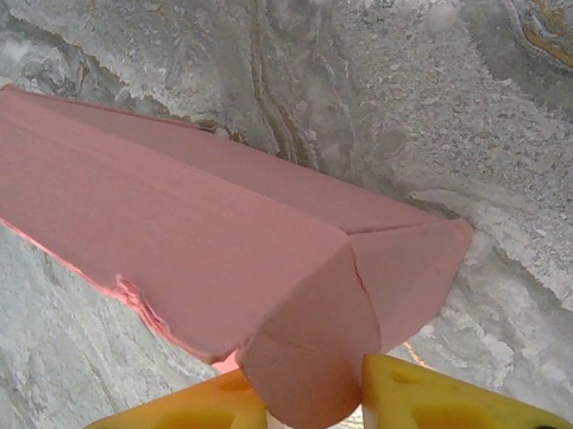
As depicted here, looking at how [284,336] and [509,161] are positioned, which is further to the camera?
[509,161]

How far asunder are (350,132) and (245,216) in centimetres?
12.3

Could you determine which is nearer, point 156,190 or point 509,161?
point 156,190

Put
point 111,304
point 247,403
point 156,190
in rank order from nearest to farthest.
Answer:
point 247,403 < point 156,190 < point 111,304

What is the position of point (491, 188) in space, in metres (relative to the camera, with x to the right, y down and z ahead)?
(0.079, -0.010, 0.173)

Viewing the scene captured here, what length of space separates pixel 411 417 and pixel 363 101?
0.523ft

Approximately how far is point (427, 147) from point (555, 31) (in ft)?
0.205

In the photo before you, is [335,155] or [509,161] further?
[335,155]

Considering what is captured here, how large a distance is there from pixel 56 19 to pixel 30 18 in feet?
0.115

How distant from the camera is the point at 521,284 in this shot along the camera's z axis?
167 millimetres

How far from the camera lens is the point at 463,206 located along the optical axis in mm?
179

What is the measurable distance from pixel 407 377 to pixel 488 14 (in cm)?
15.4

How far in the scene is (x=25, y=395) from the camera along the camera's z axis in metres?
0.346

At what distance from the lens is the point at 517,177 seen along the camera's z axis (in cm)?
16.8

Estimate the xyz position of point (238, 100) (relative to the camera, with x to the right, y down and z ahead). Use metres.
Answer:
(-0.025, -0.060, 0.244)

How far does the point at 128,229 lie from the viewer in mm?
96

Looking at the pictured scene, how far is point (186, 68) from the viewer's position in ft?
0.870

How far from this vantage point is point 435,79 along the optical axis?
0.610 ft

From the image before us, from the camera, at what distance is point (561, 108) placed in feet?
0.525

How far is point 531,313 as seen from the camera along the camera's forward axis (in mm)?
164

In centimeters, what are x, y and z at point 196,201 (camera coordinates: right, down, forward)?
(-1.9, -0.3, 10.2)

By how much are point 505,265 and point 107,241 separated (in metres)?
0.141

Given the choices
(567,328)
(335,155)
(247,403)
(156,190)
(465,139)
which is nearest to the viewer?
(247,403)
